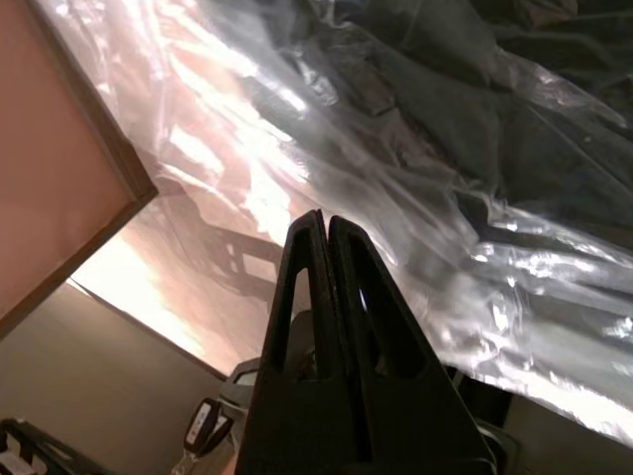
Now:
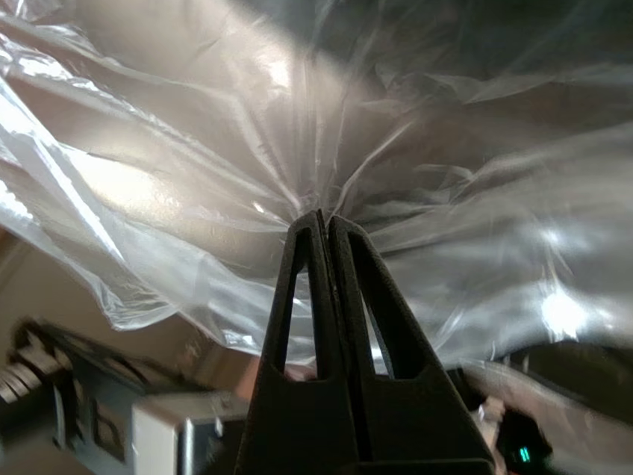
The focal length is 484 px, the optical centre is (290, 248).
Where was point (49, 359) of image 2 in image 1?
[25, 466]
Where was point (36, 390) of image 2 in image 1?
out of view
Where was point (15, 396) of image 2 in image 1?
out of view
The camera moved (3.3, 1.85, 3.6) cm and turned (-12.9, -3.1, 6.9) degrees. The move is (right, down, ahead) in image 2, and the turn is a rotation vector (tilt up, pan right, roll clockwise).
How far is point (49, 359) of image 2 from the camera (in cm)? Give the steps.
In image 1: (25, 466)
Lens distortion: small
Corrected for the turn = (25, 466) rotated by (12.9, 3.1, -6.9) degrees = (95, 367)
Shift in x = 95 − 49 = 46 px
Pixels from centre = 95 − 290 = -195 px
Depth = (focal length × move right − pixels from centre × move ahead) / shift = (484 × 3.3 − (-195) × 3.6) / 46 = (1597.2 − (-702)) / 46 = 2299.2 / 46 = 50.0 cm
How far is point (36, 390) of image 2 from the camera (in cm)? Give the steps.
In image 1: out of view, so can't triangulate
Depth ≈ 48.4 cm
